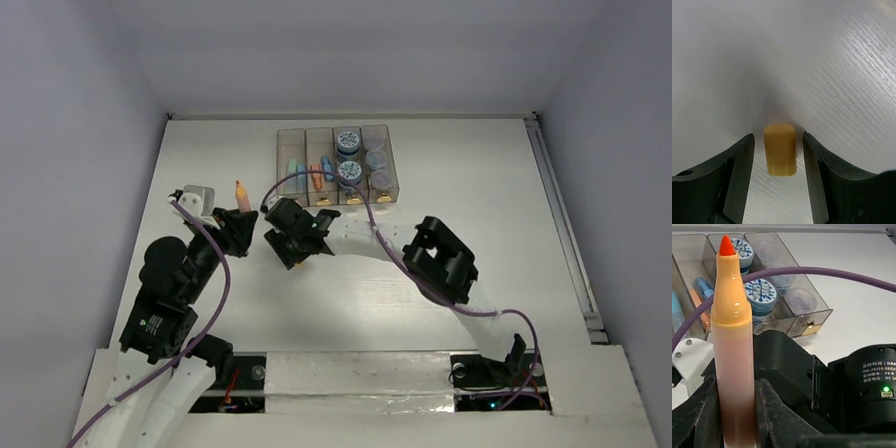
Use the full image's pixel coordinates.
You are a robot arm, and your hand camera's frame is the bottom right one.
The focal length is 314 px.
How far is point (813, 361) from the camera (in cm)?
24.3
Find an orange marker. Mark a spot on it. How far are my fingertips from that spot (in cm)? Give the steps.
Where the fingertips would meet: pixel (738, 383), depth ~ 14.9 cm
Orange marker: pixel (733, 369), depth ~ 11.2 cm
Forward = object depth - fingertip depth = 11.2 - 14.9 = -3.7 cm
Right of the fingertips ~ 0.0 cm
Down from the fingertips ~ -0.9 cm
Straight-line distance = sqrt(forward**2 + right**2 + down**2) = sqrt((-3.7)**2 + 0.0**2 + (-0.9)**2) = 3.8 cm
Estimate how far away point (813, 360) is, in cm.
24.5
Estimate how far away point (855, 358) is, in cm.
23.9
